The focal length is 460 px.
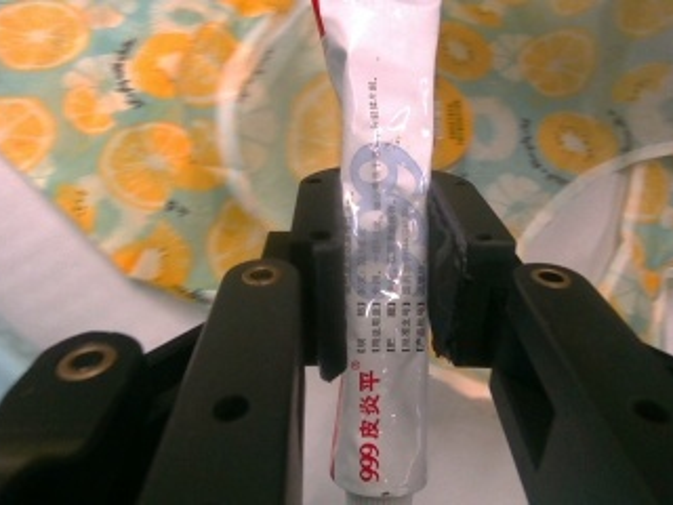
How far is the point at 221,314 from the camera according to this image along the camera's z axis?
70mm

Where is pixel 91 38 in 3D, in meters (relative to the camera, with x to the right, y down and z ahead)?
(-0.141, -0.124, 0.267)

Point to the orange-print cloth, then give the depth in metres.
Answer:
(167,158), 0.243 metres

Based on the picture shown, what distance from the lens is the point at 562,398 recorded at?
0.060 metres

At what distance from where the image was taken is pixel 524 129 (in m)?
0.277

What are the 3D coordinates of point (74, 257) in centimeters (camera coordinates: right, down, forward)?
(-12.7, 0.3, 22.4)

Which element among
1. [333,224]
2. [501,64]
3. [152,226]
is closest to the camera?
[333,224]

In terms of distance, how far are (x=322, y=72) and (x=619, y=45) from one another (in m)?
0.194

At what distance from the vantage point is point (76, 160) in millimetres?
237

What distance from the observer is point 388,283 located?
88 mm

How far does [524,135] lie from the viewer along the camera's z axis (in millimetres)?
276

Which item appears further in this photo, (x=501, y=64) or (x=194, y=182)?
(x=501, y=64)

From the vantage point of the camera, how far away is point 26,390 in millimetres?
58

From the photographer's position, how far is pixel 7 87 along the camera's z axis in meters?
0.246

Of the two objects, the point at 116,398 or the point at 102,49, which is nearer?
the point at 116,398

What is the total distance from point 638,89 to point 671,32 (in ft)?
0.101

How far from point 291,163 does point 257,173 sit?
0.014 metres

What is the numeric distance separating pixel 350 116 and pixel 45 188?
0.673 ft
